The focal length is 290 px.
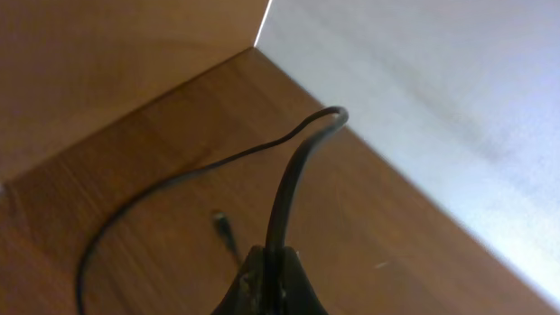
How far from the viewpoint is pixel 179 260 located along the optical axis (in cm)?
31.7

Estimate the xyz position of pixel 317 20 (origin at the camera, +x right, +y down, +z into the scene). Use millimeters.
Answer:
(56, -206, 439)

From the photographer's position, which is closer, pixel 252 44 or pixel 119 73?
pixel 119 73

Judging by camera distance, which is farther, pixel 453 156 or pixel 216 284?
pixel 453 156

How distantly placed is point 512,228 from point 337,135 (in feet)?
1.008

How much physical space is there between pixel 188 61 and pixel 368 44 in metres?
0.255

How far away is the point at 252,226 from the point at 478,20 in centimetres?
36.0

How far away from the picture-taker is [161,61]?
1.171 feet

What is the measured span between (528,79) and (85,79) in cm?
48.3

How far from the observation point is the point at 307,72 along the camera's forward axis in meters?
0.500

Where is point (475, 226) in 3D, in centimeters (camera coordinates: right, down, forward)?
(32.8, 11.7, 48.9)

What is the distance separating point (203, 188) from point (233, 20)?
0.801 ft

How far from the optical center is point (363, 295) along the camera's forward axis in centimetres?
38.0

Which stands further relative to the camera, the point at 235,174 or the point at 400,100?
the point at 400,100

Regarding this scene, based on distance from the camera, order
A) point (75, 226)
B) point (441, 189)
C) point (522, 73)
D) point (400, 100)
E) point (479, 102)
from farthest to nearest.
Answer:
1. point (441, 189)
2. point (400, 100)
3. point (479, 102)
4. point (522, 73)
5. point (75, 226)

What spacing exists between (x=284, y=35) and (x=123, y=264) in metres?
0.401

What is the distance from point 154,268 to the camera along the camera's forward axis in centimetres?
30.3

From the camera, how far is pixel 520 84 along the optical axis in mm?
347

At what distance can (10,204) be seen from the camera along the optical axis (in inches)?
11.11

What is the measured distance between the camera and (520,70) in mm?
340

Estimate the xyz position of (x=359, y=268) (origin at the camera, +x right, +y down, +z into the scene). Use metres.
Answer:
(0.107, 0.151, 0.397)

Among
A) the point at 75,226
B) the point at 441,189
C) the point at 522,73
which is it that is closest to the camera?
the point at 75,226

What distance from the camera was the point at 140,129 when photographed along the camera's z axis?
37.5cm
